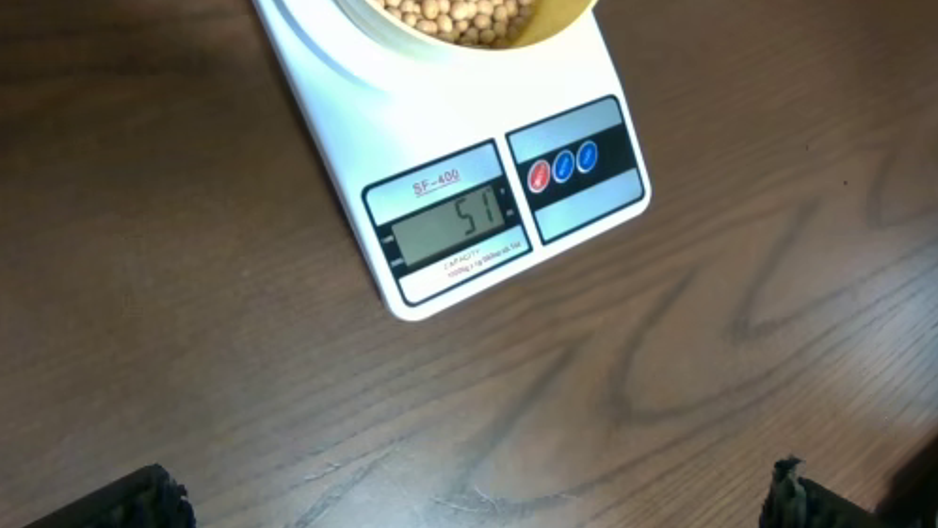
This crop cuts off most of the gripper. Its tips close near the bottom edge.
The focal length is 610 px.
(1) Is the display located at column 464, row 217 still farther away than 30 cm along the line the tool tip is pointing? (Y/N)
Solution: N
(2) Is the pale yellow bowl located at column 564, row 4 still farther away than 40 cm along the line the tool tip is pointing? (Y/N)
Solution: N
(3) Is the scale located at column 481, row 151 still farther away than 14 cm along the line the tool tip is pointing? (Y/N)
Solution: Y
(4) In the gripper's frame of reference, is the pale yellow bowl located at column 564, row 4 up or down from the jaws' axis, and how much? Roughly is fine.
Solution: Up: 7 cm
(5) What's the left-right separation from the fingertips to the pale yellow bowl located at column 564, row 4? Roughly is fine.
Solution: Right: 3 cm
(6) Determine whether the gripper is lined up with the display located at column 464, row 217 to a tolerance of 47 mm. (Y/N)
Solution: Y
